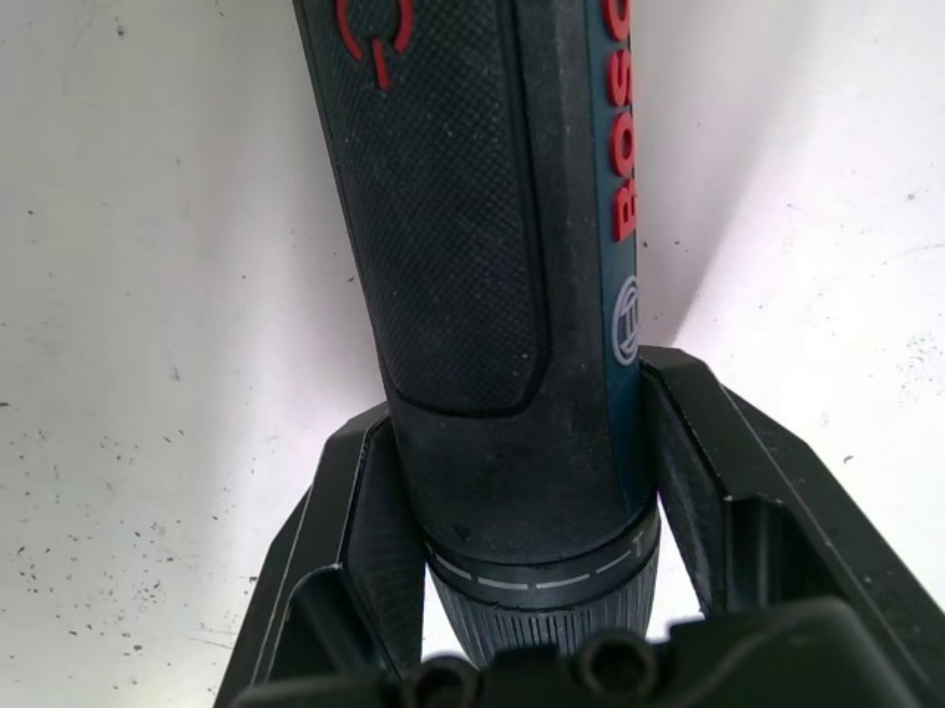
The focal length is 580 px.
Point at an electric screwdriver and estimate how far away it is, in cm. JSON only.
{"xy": [477, 118], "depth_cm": 5.7}
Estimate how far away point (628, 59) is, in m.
0.06
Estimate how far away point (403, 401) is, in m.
0.07
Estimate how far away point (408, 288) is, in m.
0.07
